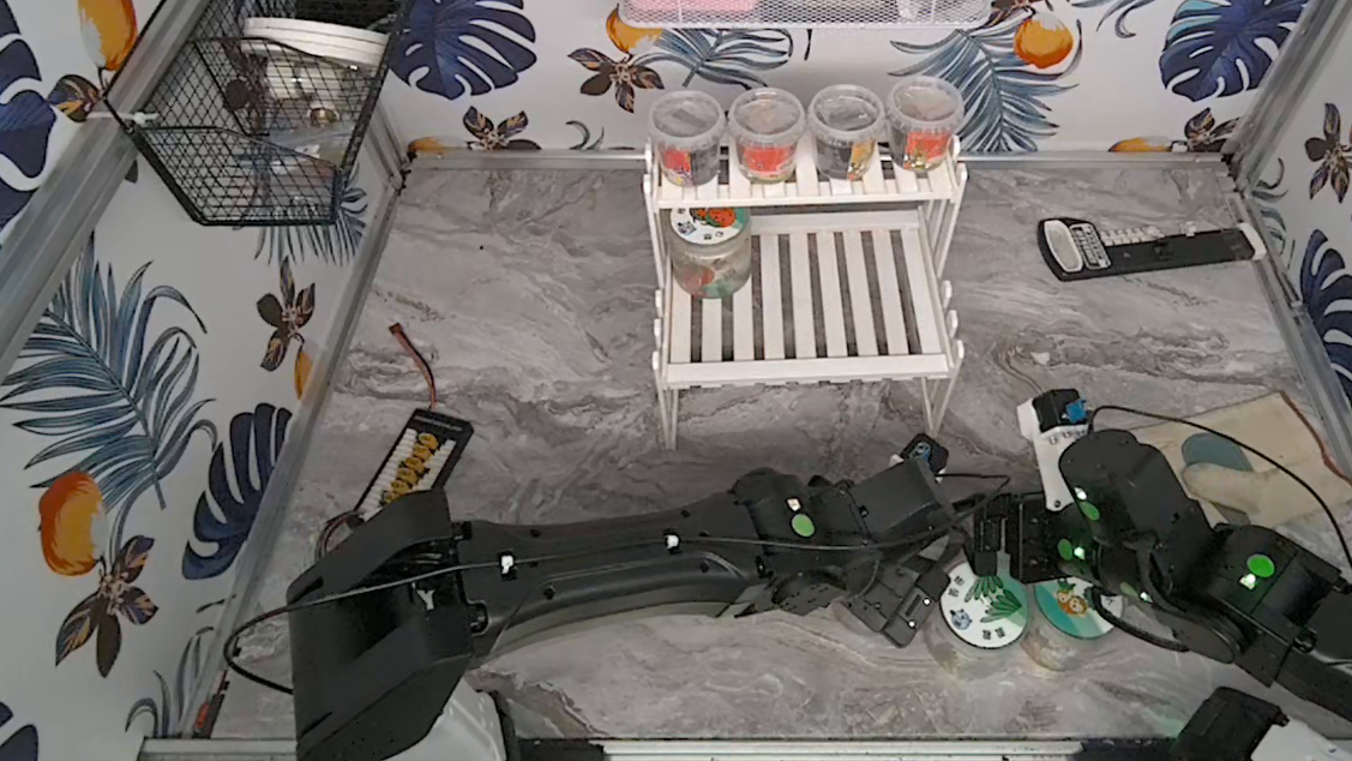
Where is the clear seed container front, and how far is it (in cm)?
(767, 123), 79.8 cm
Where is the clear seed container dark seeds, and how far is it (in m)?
(845, 121), 0.801 m
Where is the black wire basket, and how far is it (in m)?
(247, 102), 0.946 m
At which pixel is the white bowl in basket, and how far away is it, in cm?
(294, 49), 79.9 cm
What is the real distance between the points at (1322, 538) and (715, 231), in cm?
68.7
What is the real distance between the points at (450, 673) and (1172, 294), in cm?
94.7
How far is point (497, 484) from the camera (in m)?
0.944
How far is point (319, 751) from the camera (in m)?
0.431
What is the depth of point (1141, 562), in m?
0.581
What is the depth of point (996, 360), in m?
1.041
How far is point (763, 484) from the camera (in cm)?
57.7
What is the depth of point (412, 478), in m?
0.927
